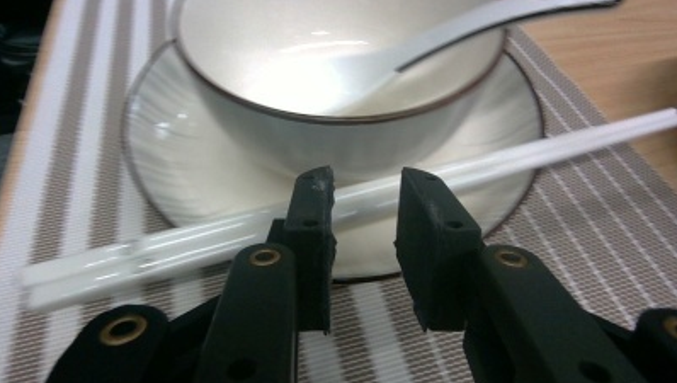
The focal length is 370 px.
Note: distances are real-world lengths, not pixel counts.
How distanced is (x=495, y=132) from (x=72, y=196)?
0.654 feet

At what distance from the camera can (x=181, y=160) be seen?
163 millimetres

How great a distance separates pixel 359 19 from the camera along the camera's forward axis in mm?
172

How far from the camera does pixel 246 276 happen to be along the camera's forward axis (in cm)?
6.5

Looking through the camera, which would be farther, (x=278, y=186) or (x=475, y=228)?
(x=278, y=186)

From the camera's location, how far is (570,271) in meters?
0.153

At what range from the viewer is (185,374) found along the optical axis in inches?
2.34

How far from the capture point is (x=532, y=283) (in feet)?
0.212

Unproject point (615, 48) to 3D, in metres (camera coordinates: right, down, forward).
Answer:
(0.181, -0.094, 0.243)

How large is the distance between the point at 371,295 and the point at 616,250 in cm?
10.8

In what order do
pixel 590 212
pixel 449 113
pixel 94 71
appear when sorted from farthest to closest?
pixel 94 71 > pixel 590 212 > pixel 449 113

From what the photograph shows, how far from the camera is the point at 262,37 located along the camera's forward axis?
0.160 m

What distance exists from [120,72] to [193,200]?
0.399 ft

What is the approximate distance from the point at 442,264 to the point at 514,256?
1.4cm

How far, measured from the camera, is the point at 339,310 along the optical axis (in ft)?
0.465

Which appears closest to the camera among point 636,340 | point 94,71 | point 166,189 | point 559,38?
point 636,340

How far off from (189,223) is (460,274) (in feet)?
0.322

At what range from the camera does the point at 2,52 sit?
1.060 m

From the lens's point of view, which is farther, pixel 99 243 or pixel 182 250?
pixel 99 243

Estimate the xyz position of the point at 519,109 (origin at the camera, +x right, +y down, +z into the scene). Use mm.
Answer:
(82, -37, 168)

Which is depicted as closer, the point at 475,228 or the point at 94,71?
the point at 475,228

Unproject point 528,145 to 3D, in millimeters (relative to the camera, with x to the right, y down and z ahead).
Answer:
(73, -18, 143)

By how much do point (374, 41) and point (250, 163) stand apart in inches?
3.27
